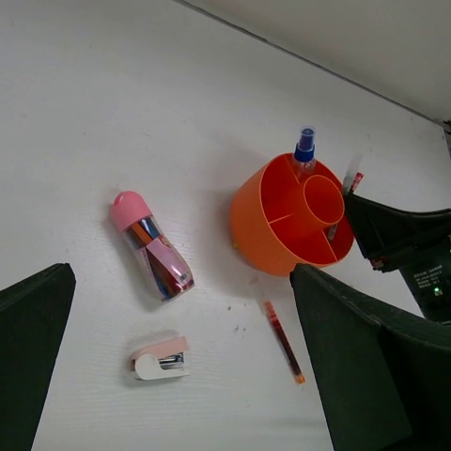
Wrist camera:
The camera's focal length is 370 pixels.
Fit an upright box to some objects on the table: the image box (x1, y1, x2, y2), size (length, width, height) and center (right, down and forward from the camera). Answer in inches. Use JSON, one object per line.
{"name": "pink stapler", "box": [131, 336, 189, 381], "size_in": [2.4, 1.5, 1.0], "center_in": [-2.8, 5.6, 15.1]}

